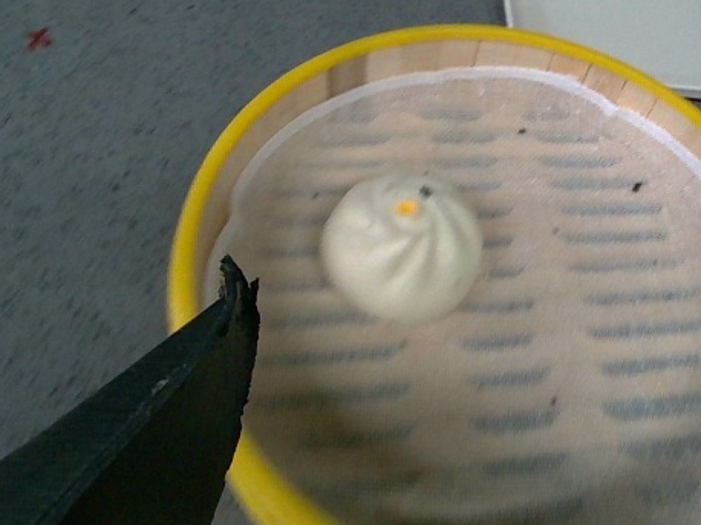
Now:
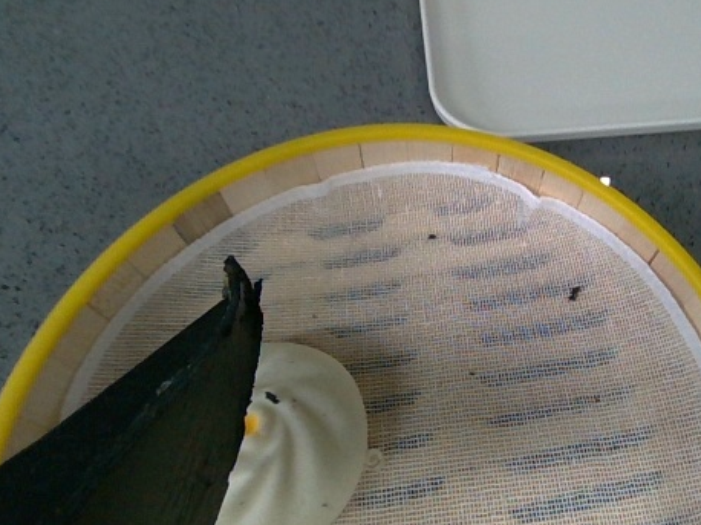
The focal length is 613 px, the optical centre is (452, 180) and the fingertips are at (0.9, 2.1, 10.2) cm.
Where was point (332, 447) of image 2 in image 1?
[464, 244]
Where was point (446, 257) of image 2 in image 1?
[533, 148]
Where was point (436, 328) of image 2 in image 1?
[526, 196]
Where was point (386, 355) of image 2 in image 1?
[486, 209]
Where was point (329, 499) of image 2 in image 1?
[460, 279]
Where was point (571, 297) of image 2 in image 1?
[634, 190]
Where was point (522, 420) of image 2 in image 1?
[596, 269]
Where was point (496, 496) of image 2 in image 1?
[577, 318]
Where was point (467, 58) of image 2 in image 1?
[538, 22]
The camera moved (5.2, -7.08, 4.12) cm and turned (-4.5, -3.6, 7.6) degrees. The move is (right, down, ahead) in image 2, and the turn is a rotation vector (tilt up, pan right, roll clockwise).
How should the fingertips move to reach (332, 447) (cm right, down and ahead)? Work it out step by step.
Same point in image 1: (464, 244)
Lens distortion: small
Corrected for the turn = (464, 244) rotated by (4.5, 3.6, -7.6) degrees = (508, 191)
Shift in y = 191 - 447 = -256 px
Pixels from centre = 191 - 180 = 11 px
Depth = (focal length * move down - pixels from centre * move ahead) / shift = (613 * (-7.08) - 11 * 4.12) / (-256) = (-4340.04 - 45.32) / (-256) = -4385.36 / (-256) = 17.1 cm
Right of the camera = (x - centre x) * depth / focal length = (332 - 452) * 17.1 / 613 = -3.3 cm
Down from the camera = (y - centre y) * depth / focal length = (447 - 180) * 17.1 / 613 = 7.4 cm
From the fingertips = (right, down, depth) - fingertips = (-3.3, 7.4, 17.1) - (0.9, 2.1, 10.2) = (-4.2, 5.3, 6.9) cm
If I closed now, would that point be between the fingertips? no
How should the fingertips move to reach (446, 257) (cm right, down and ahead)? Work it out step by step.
Same point in image 1: (533, 148)
Lens distortion: small
Corrected for the turn = (533, 148) rotated by (4.5, 3.6, -7.6) degrees = (565, 86)
Shift in y = 86 - 257 = -171 px
Pixels from centre = 86 - 180 = -94 px
Depth = (focal length * move down - pixels from centre * move ahead) / shift = (613 * (-7.08) - (-94) * 4.12) / (-171) = (-4340.04 - (-387.28)) / (-171) = -3952.76 / (-171) = 23.1 cm
Right of the camera = (x - centre x) * depth / focal length = (446 - 452) * 23.1 / 613 = -0.2 cm
Down from the camera = (y - centre y) * depth / focal length = (257 - 180) * 23.1 / 613 = 2.9 cm
From the fingertips = (right, down, depth) - fingertips = (-0.2, 2.9, 23.1) - (0.9, 2.1, 10.2) = (-1.1, 0.8, 12.9) cm
If I closed now, would that point be between the fingertips? no
